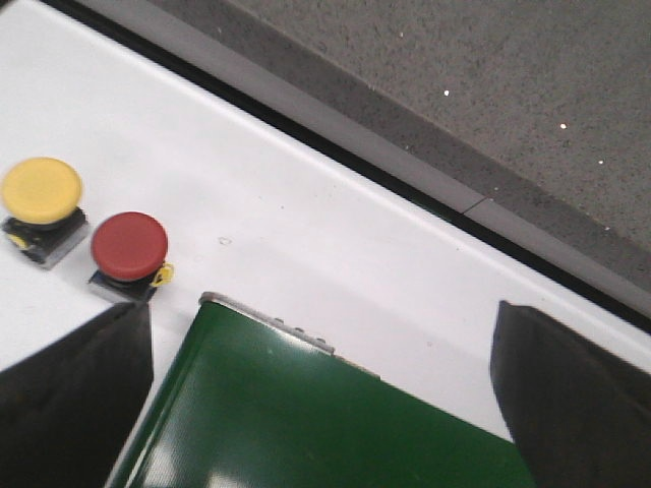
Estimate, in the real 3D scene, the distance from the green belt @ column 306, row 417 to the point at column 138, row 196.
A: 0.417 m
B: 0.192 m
B
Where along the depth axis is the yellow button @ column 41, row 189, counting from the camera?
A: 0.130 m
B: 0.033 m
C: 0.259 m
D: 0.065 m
C
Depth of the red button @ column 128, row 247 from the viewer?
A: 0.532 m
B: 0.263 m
B
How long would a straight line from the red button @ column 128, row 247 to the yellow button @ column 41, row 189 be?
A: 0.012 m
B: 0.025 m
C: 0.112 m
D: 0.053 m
D
